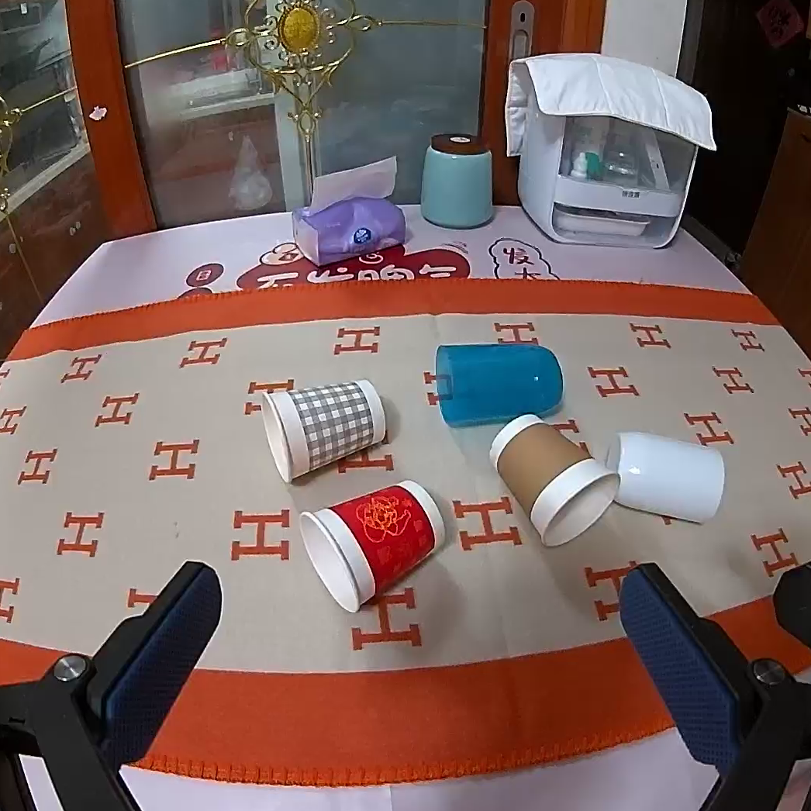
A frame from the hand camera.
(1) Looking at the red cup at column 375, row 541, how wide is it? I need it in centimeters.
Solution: 6.0 cm
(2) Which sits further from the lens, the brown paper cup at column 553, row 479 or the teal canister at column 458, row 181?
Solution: the teal canister
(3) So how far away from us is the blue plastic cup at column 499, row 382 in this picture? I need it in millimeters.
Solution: 390 mm
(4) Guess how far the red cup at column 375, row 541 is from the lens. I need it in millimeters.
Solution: 281 mm
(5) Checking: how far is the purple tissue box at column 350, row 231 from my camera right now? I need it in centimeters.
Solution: 59.0 cm
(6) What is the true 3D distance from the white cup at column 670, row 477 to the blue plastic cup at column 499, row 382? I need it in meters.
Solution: 0.159 m
